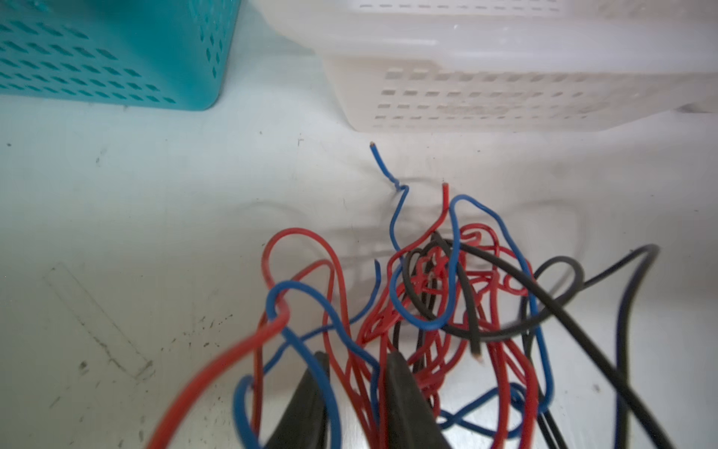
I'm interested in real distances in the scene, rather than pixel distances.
I'm wondering how far point x=89, y=57 is from point x=331, y=198.
13.6cm
Compared with point x=89, y=57, is point x=157, y=190 farther from the camera? Yes or no?
yes
How distant is point x=259, y=278 from point x=157, y=190?
9.0cm
